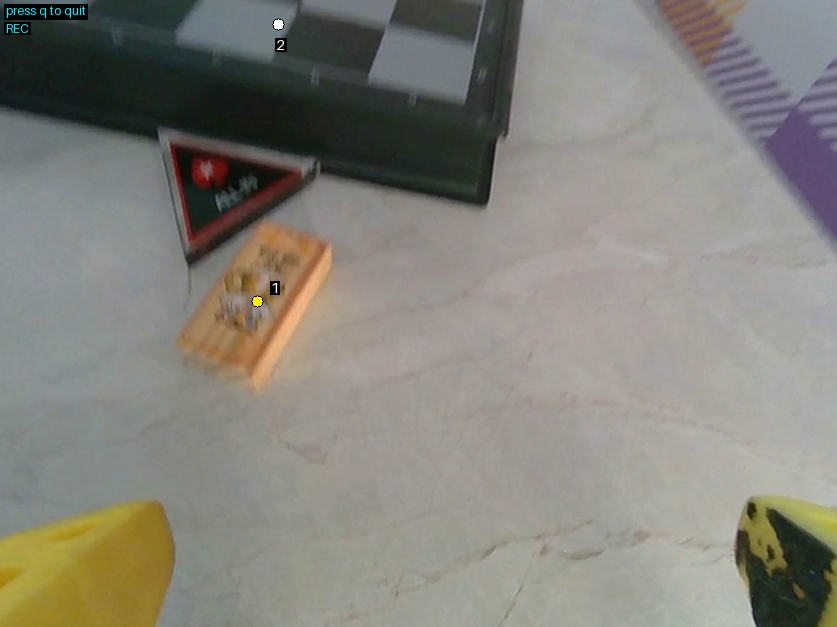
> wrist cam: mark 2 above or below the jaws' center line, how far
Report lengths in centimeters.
7.7 cm up
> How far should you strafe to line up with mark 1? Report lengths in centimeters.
6.7 cm to the left
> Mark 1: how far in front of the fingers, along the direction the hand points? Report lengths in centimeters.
11.1 cm
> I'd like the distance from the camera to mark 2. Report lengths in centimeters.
24.2 cm
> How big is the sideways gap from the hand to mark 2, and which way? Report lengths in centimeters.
7.4 cm to the left
